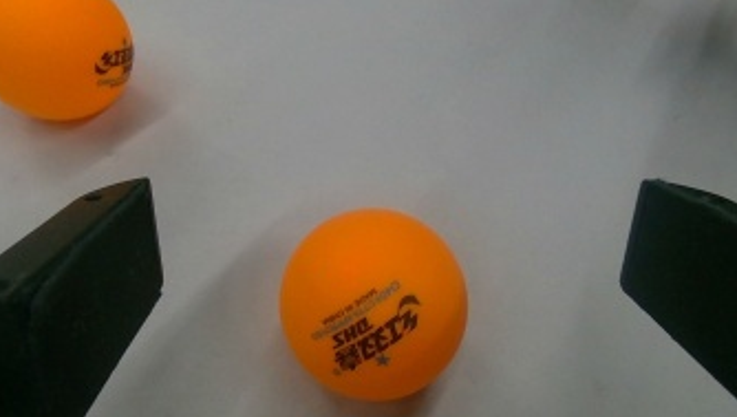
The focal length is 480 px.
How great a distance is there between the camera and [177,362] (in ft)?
0.36

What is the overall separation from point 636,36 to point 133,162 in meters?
0.22

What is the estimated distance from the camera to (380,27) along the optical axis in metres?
0.19

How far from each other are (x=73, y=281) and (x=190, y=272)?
0.06 m

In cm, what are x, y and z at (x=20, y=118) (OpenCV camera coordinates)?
(-10.2, -2.6, 13.3)

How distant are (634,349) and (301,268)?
10.0 cm

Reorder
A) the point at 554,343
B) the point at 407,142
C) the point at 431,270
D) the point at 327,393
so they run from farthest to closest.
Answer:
the point at 407,142 → the point at 554,343 → the point at 327,393 → the point at 431,270

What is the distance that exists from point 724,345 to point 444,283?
44 millimetres

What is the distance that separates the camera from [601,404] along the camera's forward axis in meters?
0.13

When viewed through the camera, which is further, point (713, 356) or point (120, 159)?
point (120, 159)

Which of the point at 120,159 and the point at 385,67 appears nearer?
the point at 120,159

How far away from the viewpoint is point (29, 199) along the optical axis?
0.12 m

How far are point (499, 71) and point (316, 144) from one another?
85 mm

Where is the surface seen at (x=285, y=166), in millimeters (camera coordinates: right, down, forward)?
(-25, -13, 144)

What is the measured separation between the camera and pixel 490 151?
6.53 inches

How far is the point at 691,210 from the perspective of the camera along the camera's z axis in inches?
3.24

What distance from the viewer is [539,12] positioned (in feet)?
0.71

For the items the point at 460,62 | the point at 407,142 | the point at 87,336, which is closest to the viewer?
the point at 87,336

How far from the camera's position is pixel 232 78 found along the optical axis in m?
0.16

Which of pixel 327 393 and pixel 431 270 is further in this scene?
pixel 327 393

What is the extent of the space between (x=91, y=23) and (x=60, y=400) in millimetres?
95

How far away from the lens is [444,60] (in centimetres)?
18.6

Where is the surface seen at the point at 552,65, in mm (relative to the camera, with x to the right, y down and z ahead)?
(75, -59, 199)
